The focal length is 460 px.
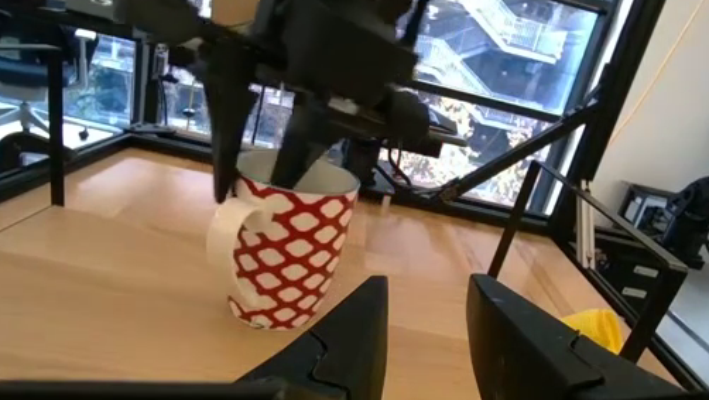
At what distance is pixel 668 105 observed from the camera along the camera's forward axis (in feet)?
9.469

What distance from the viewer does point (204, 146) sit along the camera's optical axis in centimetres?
83.9

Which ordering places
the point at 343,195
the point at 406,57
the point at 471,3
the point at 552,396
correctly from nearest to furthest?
the point at 552,396
the point at 406,57
the point at 343,195
the point at 471,3

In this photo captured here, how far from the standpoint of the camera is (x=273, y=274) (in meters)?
0.297

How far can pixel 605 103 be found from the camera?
674 mm

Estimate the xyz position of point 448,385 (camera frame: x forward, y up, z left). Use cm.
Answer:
(30.1, -12.5, -6.4)

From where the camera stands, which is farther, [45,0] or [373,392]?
[45,0]

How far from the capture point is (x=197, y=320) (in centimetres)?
31.3

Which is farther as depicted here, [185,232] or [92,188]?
[92,188]

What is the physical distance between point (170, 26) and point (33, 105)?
2.692 metres

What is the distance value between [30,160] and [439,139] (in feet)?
2.593

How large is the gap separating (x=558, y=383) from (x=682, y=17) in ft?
11.513

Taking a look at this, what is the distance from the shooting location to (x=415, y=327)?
1.173 ft

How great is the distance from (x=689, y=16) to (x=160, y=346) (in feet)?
11.433

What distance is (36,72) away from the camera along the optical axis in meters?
2.219

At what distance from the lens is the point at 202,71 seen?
24.6 cm

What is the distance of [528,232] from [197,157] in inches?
22.99

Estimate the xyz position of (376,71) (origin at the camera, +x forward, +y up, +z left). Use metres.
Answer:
(0.225, 0.062, -0.011)

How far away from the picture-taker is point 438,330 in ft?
1.181

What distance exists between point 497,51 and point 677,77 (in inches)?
46.91

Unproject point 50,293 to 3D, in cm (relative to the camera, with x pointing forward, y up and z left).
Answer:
(30.9, -6.1, 19.8)

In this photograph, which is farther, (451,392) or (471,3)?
(471,3)

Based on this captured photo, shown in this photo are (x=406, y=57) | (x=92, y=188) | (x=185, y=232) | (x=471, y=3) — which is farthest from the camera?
(x=471, y=3)
